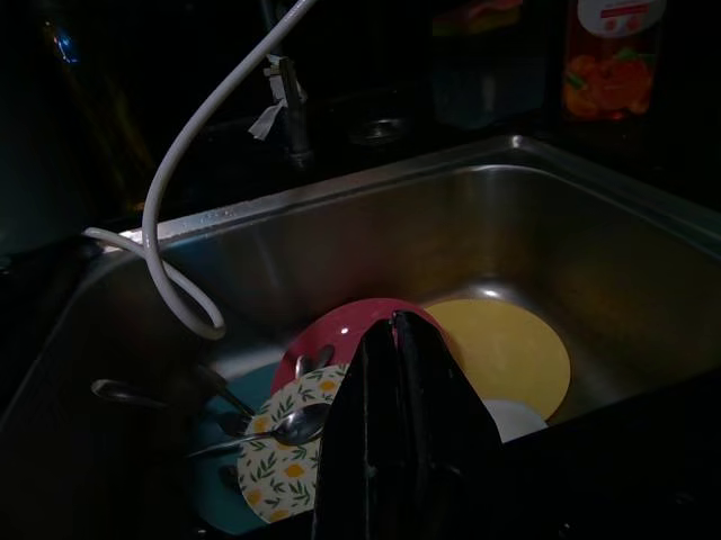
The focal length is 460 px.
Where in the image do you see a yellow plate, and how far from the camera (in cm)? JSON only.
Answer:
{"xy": [507, 351], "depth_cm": 52.3}

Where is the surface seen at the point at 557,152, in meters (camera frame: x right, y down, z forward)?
(0.218, -0.121, 0.507)

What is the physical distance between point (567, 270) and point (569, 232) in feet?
0.151

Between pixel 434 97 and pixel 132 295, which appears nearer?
pixel 132 295

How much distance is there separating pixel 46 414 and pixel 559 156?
532 millimetres

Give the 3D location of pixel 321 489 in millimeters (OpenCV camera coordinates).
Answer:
(-6, 32, 64)

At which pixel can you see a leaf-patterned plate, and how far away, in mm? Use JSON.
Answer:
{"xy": [276, 456], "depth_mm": 440}

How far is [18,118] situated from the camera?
16.60 inches

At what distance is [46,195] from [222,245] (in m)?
0.175

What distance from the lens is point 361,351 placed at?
0.092 m

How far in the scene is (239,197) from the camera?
0.537 m

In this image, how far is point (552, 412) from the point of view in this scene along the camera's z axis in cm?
44.7

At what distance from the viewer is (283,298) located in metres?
0.570

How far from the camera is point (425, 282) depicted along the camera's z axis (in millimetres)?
606

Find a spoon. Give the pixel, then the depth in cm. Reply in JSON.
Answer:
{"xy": [287, 428], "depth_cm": 46.4}

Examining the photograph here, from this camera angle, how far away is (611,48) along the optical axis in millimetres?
469

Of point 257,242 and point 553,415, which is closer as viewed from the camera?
point 553,415

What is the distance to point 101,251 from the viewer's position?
49.4 centimetres

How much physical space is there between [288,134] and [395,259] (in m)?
0.200

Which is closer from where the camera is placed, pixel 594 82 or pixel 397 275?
pixel 594 82
